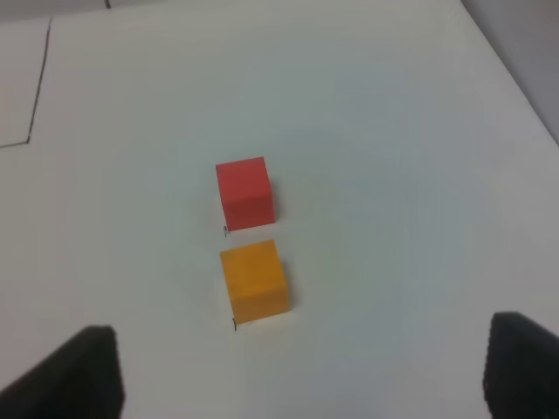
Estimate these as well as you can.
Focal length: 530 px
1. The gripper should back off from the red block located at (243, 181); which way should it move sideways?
right
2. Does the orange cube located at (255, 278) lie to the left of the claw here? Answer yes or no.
yes
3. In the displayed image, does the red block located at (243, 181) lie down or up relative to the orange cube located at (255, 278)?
up
